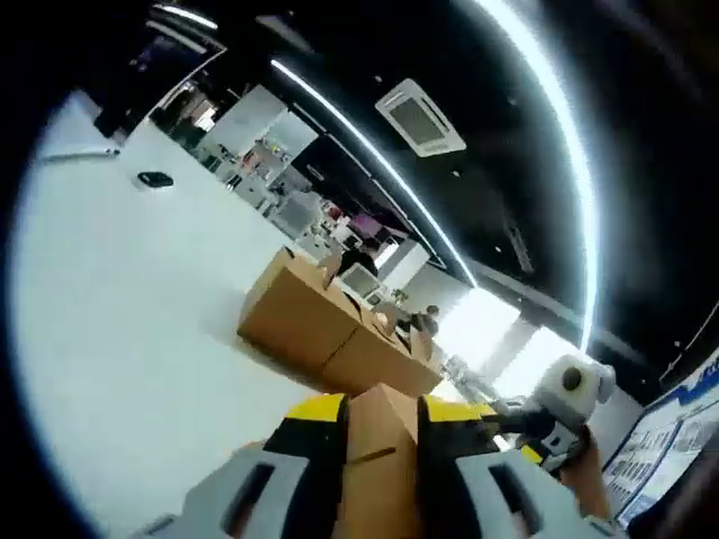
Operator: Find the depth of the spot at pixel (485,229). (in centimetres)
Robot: Approximately 340.2 centimetres.
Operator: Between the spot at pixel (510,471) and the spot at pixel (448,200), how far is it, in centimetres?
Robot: 387.1 centimetres or so.
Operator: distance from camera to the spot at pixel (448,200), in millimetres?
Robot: The spot at pixel (448,200) sits about 3456 millimetres away.
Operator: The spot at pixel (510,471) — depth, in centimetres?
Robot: Maybe 4.5 centimetres.
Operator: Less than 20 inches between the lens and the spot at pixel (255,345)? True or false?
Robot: True
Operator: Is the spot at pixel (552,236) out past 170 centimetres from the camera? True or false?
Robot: True
